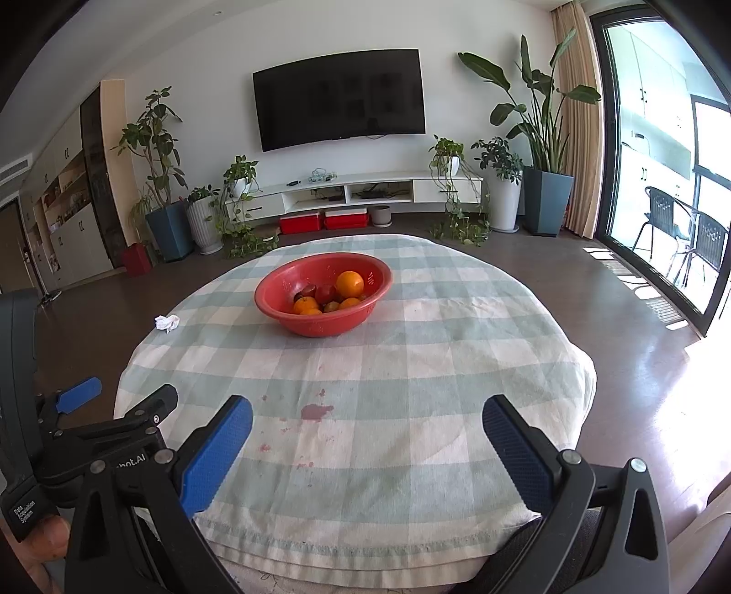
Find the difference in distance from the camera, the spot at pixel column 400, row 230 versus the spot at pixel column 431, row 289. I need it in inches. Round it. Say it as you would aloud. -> sixty-four inches
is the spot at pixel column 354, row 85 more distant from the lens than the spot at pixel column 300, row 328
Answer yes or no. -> yes
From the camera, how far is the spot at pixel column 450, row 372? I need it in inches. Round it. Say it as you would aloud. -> twelve inches
